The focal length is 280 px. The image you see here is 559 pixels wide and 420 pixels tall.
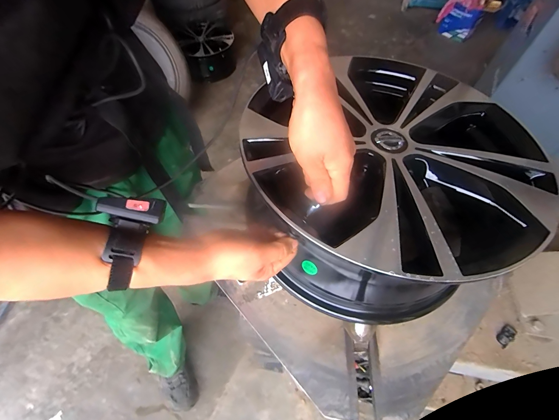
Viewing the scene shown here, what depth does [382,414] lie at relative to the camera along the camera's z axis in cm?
39.3

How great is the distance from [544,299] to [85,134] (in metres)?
0.944

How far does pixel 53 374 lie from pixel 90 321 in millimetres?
186

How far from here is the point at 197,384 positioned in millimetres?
966

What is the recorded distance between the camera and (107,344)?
1.022m

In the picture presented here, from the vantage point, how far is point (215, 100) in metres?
1.777

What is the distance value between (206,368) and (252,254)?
2.831ft

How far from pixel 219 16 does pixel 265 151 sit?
78.62 inches

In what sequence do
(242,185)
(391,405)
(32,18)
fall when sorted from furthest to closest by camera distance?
1. (242,185)
2. (391,405)
3. (32,18)

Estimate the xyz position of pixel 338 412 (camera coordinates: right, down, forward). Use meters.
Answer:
(0.083, 0.285, 0.392)

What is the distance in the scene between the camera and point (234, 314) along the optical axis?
109.1 centimetres

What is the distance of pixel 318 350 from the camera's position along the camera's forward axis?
1.424ft

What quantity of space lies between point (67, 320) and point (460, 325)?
129.1 centimetres

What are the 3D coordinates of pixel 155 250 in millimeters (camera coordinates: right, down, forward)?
(-140, 45, 311)

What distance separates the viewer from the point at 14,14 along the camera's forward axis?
0.168 m

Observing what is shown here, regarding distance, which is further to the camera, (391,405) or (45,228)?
(391,405)

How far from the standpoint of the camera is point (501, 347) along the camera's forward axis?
600mm

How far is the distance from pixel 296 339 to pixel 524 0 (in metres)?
2.771

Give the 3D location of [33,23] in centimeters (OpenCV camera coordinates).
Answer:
(-15.8, -12.0, 17.8)

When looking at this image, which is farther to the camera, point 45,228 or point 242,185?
point 242,185

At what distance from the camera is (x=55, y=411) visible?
0.909 m

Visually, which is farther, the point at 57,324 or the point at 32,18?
the point at 57,324

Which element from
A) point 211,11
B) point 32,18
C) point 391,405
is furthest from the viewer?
point 211,11
